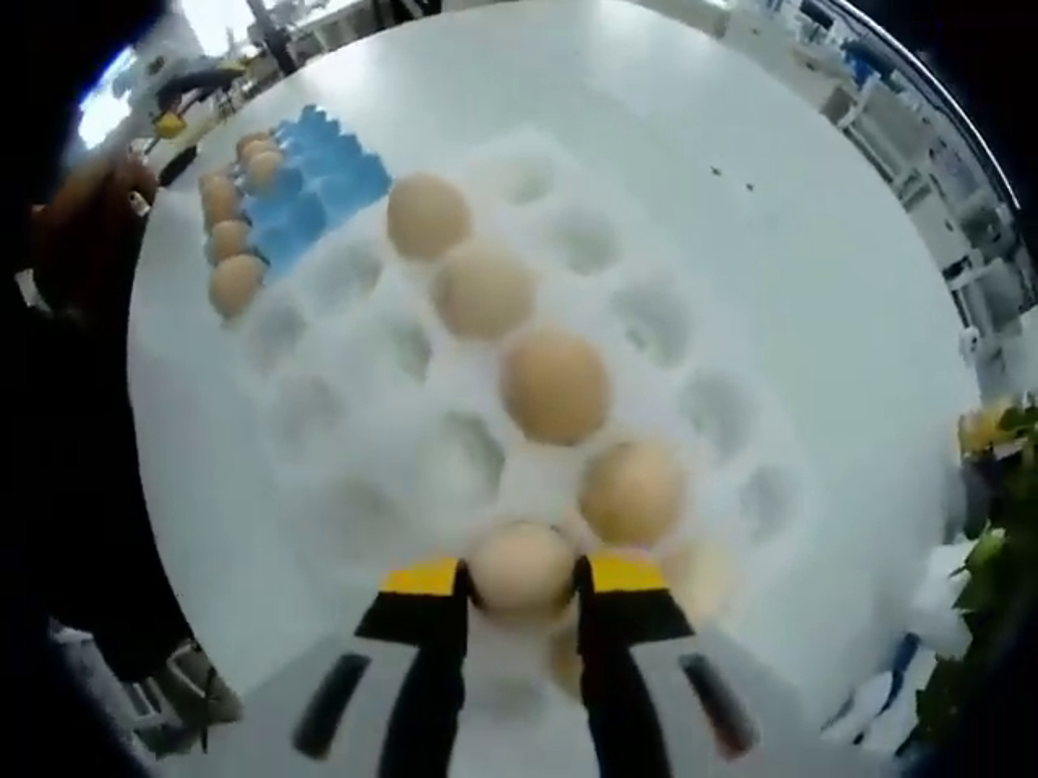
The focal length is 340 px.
Is the tan egg at x=557, y=393 found to the left or right of the blue egg tray at x=330, y=179 in this wrist-cam image? Return JSON.
=> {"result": "right"}
Does the tan egg at x=557, y=393 measure under 20 millimeters across? Return JSON.
=> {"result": false}
in the picture, is the blue egg tray at x=330, y=179 down or up relative to the tan egg at x=557, y=393? Return JSON.
=> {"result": "up"}
